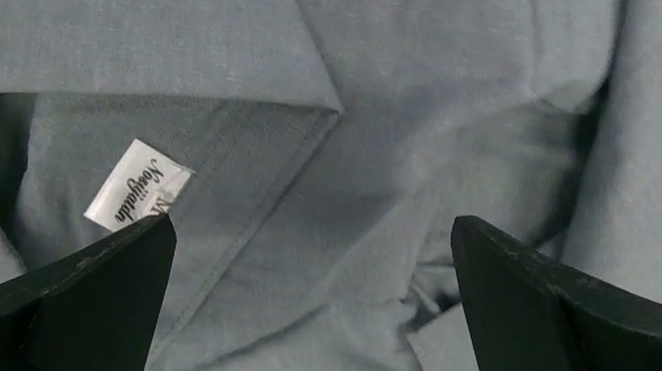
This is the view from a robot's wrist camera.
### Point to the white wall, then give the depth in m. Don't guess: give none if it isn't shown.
none

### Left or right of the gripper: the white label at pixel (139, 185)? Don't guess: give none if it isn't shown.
left

